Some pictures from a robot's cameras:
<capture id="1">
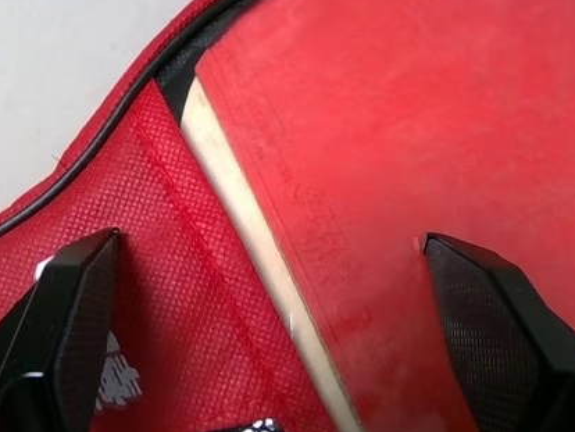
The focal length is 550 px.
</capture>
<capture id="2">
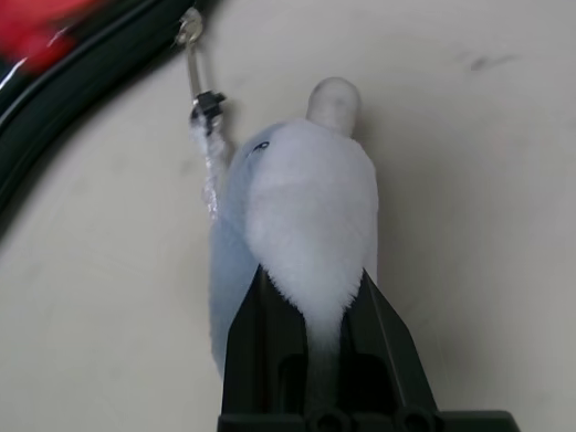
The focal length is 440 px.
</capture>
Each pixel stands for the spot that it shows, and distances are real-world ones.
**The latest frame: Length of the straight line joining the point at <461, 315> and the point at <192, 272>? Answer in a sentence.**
The estimated distance from the point at <192, 272> to the point at <461, 315> is 123 millimeters.

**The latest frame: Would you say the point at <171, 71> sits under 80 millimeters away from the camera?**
No

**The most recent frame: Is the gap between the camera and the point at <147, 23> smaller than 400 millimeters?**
Yes

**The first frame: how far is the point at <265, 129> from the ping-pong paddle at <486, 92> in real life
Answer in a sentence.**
The vector from the ping-pong paddle at <486, 92> to the point at <265, 129> has a length of 61 millimeters.

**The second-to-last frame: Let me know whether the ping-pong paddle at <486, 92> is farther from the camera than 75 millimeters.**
Yes

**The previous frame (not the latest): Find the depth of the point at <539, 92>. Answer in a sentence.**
Along the camera's viewing axis, the point at <539, 92> is 153 millimeters out.

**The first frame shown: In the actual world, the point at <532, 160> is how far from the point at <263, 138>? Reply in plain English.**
Straight-line distance, the point at <532, 160> to the point at <263, 138>: 72 millimeters.

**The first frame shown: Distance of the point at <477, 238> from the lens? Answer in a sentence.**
The distance from the camera to the point at <477, 238> is 145 millimeters.

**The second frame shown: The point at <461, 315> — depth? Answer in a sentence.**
Along the camera's viewing axis, the point at <461, 315> is 196 millimeters out.

